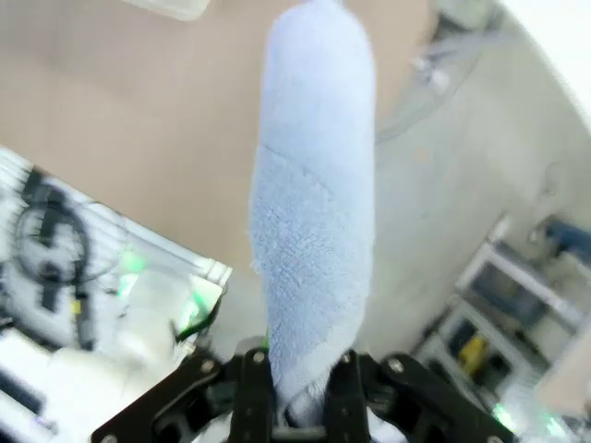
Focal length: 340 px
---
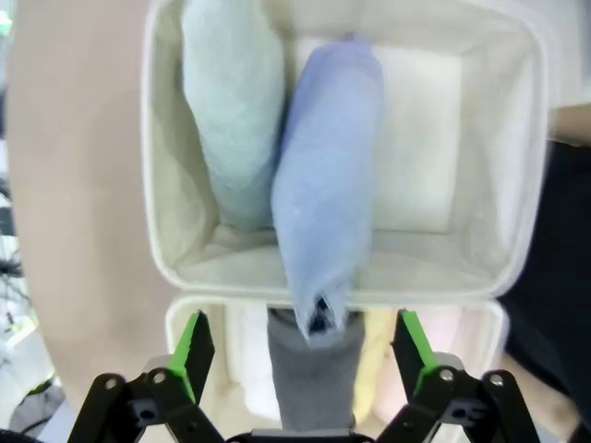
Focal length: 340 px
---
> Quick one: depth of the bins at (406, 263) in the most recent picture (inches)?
11.2 inches.
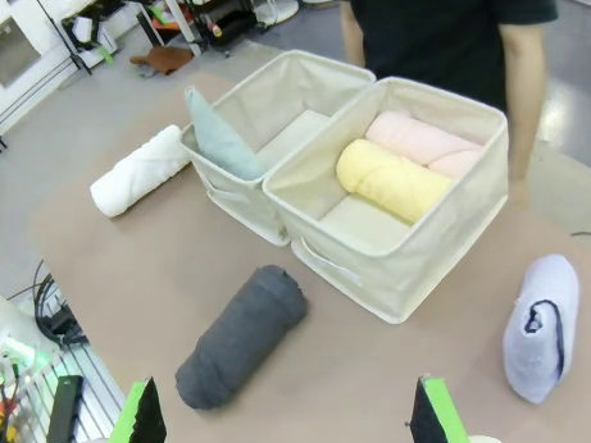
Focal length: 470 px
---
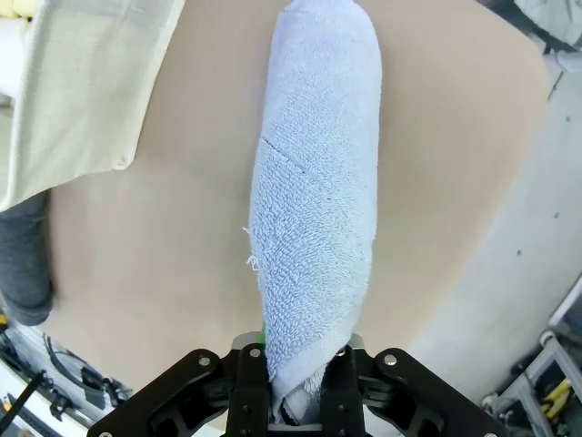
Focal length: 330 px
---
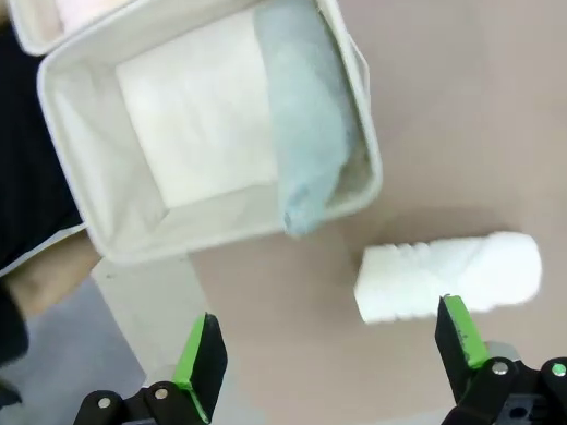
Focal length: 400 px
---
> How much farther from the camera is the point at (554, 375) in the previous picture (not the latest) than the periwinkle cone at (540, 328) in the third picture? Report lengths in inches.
31.5 inches.
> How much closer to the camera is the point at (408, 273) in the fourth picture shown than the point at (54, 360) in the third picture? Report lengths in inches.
23.6 inches.
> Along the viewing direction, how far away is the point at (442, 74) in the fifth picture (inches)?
16.1 inches.
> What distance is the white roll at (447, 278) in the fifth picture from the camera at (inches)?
16.2 inches.
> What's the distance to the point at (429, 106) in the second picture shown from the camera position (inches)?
12.3 inches.
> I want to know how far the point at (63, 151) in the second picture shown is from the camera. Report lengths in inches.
13.5 inches.
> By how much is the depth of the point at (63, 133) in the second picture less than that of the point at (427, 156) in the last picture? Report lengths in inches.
4.1 inches.
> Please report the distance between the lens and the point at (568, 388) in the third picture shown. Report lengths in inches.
18.0 inches.
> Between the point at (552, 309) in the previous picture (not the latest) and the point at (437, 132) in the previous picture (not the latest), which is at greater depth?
The point at (552, 309) in the previous picture (not the latest).
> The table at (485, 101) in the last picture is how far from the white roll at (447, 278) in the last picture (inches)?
8.4 inches.
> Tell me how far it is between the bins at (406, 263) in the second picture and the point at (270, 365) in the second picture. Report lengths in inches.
6.9 inches.
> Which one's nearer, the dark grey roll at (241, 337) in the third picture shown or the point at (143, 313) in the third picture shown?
The dark grey roll at (241, 337) in the third picture shown.
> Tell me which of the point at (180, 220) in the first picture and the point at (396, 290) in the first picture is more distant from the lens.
The point at (396, 290) in the first picture.
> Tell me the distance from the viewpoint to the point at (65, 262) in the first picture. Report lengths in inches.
25.8 inches.
